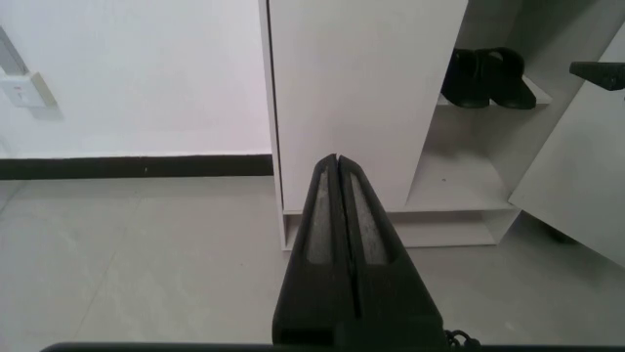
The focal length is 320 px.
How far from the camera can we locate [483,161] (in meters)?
0.671

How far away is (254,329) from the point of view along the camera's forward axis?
1.838 feet

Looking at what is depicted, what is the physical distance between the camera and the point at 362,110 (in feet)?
1.462

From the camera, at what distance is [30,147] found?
29.25 inches

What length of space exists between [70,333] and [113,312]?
0.068 m

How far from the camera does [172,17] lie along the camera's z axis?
1.922 feet

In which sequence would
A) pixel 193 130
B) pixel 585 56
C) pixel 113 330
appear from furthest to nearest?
pixel 193 130
pixel 113 330
pixel 585 56

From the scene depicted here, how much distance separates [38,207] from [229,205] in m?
0.443

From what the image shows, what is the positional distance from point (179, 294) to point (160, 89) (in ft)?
1.376

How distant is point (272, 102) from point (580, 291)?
70.7 centimetres

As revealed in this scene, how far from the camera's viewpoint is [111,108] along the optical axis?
691 mm

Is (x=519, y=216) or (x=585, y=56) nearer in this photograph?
(x=585, y=56)

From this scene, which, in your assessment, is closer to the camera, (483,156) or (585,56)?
(585,56)

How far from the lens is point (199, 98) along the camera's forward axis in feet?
2.255

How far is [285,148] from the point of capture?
48.1 cm

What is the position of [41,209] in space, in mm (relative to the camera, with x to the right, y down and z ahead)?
(-618, 68, 734)

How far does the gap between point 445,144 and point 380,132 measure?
0.312 meters

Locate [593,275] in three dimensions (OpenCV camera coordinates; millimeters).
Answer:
(593, 197, 652)

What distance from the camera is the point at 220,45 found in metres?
0.620

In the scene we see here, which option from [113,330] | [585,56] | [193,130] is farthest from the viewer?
[193,130]

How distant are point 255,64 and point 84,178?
53.1cm

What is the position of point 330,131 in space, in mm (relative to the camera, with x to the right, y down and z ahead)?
(32, -71, 466)

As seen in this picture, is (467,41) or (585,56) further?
(467,41)
